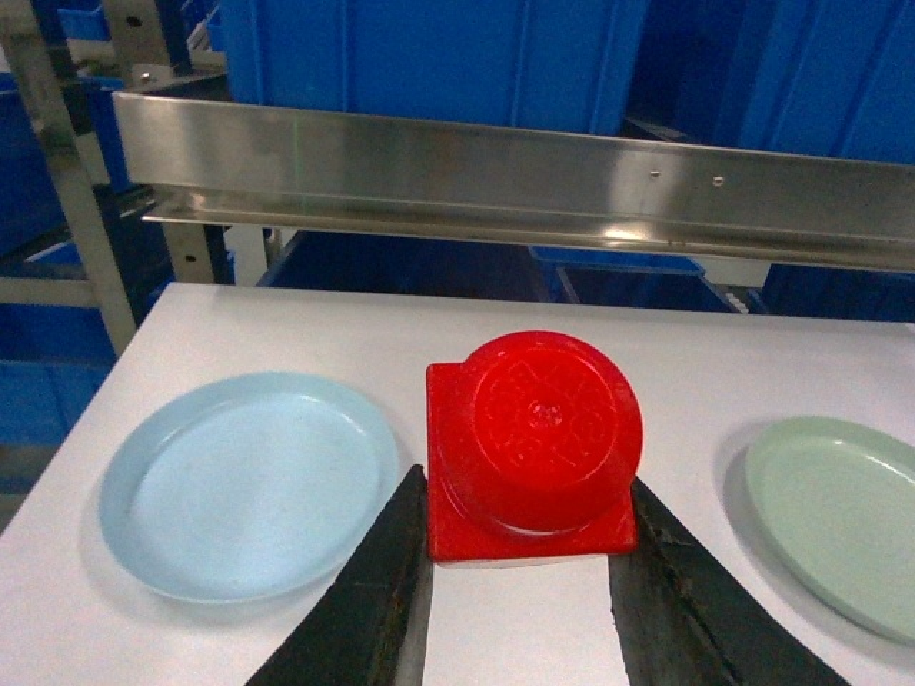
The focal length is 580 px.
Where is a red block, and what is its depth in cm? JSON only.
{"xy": [531, 446], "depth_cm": 7.4}
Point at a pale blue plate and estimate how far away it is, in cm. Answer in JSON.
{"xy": [250, 480], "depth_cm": 37.8}
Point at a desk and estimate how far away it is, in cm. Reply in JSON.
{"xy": [686, 372], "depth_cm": 52.2}
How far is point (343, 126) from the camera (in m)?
0.440
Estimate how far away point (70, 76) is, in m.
0.538
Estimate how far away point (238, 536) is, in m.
0.345
